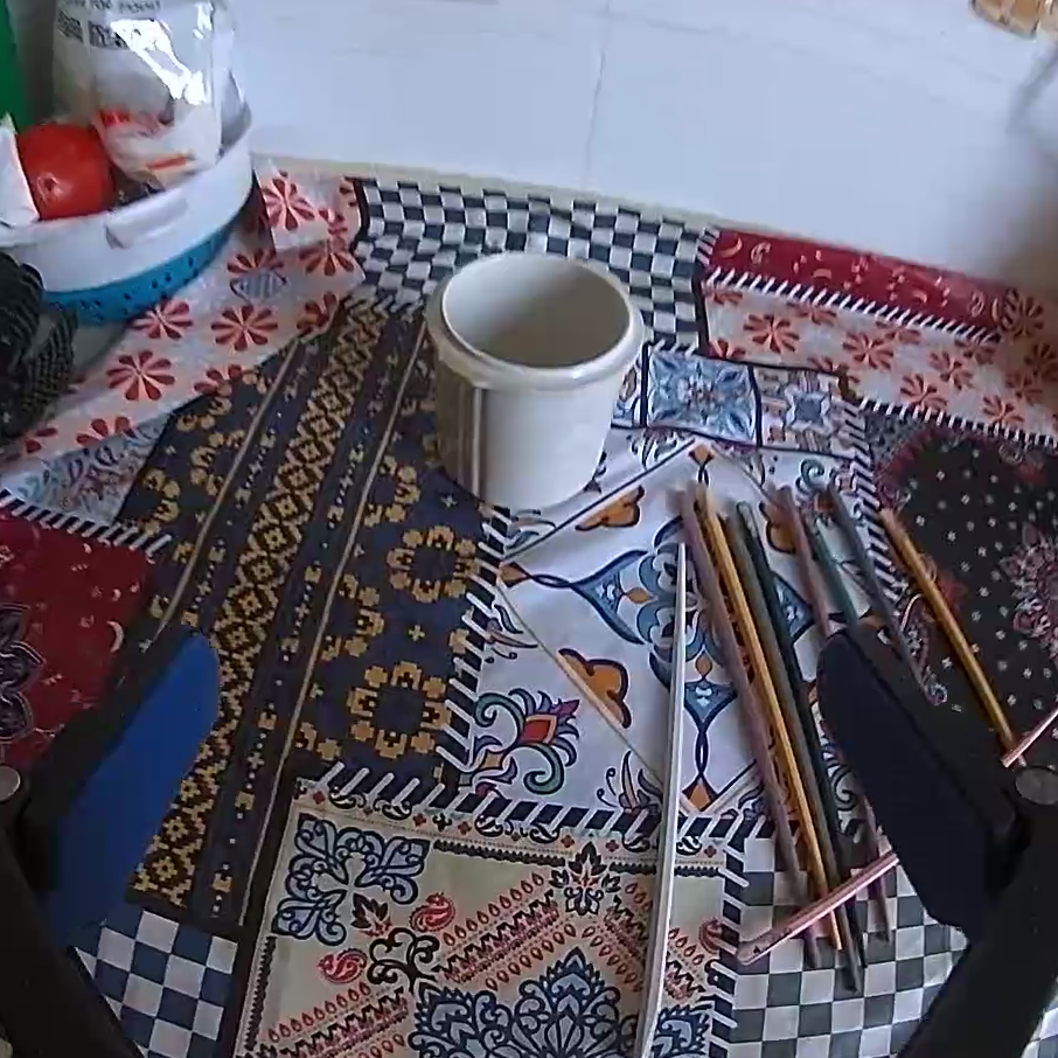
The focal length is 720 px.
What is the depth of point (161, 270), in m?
0.38
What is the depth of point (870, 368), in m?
0.45
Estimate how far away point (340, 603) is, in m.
0.31
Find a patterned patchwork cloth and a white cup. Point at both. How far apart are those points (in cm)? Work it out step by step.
Patterned patchwork cloth: at (443, 1007), depth ≈ 20.3 cm
White cup: at (533, 338), depth ≈ 35.3 cm
Difference in the image plane ≈ 26.2 cm
Depth difference = 35.3 - 20.3 = 15.0 cm
Straight-line distance = √(difference in the image plane² + depth difference²) = √(26.2² + 15.0²) = 30.2 cm
